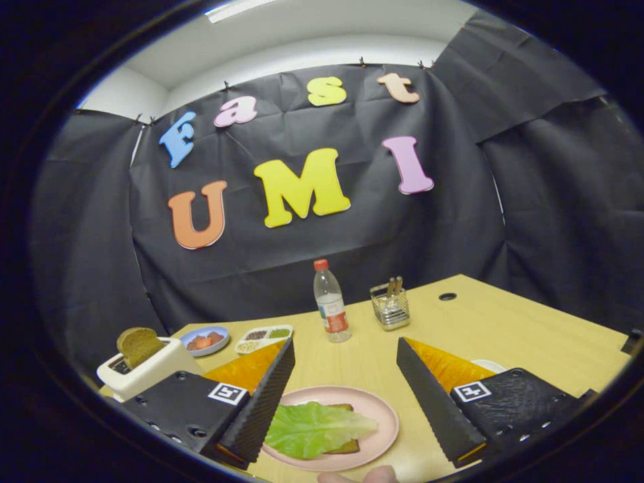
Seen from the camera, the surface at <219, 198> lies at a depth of 86.2 centimetres.
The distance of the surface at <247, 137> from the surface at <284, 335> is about 93.8 centimetres.
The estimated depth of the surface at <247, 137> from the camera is 85.4 centimetres.
